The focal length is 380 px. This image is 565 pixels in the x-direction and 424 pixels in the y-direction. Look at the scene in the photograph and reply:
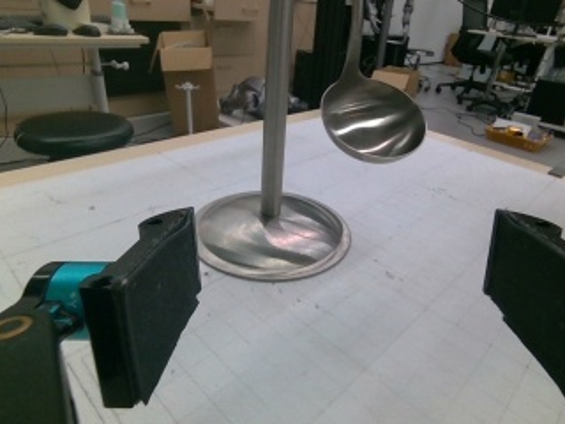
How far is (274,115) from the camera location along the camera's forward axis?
301mm

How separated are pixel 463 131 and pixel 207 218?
9.392 ft

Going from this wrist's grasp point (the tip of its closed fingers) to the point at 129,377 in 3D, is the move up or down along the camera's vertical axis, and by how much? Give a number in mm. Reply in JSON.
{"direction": "down", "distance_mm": 24}

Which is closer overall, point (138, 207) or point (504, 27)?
point (138, 207)

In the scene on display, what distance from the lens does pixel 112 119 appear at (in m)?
1.263

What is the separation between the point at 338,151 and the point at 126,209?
305mm

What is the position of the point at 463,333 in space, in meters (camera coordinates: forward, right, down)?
(0.259, 0.126, 0.084)

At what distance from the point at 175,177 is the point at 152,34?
2.527 m

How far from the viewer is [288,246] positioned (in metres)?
0.331

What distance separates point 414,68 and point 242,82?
1.948 m

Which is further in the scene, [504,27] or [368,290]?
[504,27]

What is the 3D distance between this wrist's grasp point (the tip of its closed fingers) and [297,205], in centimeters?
27.8

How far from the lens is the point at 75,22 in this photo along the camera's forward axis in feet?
4.990

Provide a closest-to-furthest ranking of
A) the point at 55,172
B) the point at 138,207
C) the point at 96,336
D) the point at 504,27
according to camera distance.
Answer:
the point at 96,336 → the point at 138,207 → the point at 55,172 → the point at 504,27

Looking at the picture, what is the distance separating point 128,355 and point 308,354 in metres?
0.183

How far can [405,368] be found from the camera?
0.761ft

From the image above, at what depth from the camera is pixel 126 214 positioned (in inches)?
14.62

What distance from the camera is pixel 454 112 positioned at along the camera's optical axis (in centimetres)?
327.8

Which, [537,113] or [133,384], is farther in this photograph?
[537,113]

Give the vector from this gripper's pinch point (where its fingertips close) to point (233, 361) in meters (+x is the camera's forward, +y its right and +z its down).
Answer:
(0.120, -0.045, 0.082)

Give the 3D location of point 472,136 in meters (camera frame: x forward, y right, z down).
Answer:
(2.698, 1.383, -0.546)

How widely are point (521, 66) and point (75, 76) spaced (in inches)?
145.53

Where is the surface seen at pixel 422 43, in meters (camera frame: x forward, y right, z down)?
(3.866, 1.458, -1.746)

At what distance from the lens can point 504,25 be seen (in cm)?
336.4

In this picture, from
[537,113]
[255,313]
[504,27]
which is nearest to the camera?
[255,313]

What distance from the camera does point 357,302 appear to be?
0.923 feet

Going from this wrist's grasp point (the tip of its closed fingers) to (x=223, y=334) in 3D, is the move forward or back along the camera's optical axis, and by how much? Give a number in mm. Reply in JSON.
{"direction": "forward", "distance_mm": 137}
